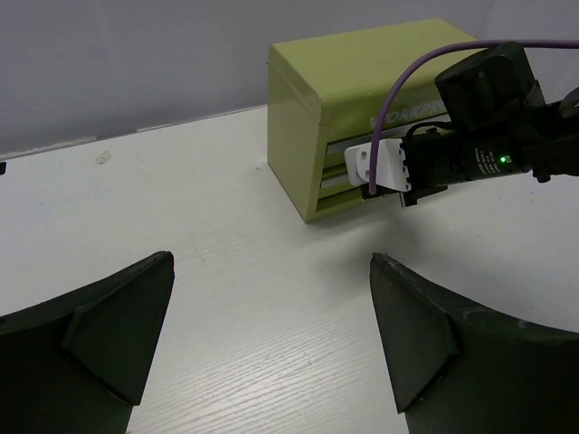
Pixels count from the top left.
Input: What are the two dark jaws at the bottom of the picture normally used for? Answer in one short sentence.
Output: They are used to grip and hold objects.
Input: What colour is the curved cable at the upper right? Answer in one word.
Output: Purple
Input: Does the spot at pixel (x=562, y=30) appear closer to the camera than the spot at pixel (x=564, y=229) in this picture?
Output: no
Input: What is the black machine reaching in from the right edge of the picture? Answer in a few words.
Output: Part of a robot arm
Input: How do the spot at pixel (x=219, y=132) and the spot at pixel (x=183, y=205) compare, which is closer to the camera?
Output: the spot at pixel (x=183, y=205)
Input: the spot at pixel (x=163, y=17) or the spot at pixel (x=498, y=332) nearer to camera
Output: the spot at pixel (x=498, y=332)
